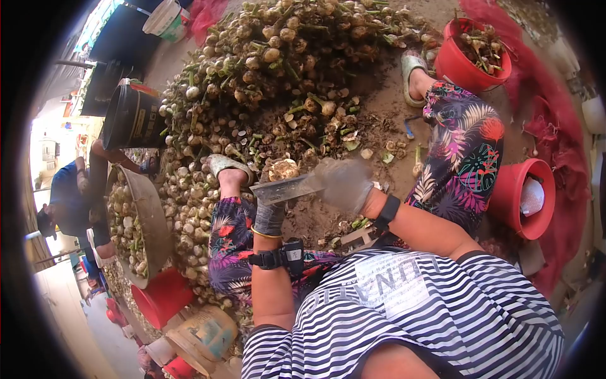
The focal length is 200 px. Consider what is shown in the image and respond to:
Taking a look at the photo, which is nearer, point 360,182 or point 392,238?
point 392,238

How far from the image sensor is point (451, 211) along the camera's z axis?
0.292 metres

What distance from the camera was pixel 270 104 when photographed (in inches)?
27.39

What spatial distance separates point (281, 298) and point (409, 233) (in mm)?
261

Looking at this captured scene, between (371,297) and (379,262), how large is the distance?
0.204ft

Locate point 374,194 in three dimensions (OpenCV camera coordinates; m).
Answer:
(0.094, -0.001, 0.329)

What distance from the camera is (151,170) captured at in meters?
0.844

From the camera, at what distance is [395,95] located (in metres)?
0.601

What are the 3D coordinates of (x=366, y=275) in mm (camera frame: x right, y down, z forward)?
(72, 125, 280)

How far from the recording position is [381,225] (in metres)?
0.319

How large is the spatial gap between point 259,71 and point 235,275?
613 millimetres

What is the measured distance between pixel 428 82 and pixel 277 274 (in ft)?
2.101

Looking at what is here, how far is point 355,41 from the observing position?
49.5cm

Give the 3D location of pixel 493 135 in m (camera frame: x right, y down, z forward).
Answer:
(0.276, -0.095, 0.207)

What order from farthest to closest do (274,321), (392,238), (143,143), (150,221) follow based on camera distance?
(143,143) → (150,221) → (392,238) → (274,321)

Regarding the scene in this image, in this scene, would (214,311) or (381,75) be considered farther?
(214,311)

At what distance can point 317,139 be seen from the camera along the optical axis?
66.4 centimetres

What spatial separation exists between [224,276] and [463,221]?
0.549 metres

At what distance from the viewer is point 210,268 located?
44.3cm

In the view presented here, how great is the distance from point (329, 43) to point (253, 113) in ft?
1.348

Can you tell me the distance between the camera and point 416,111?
23.31 inches

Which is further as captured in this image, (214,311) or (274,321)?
(214,311)

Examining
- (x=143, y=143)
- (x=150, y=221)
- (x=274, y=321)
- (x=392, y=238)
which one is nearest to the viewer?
(x=274, y=321)
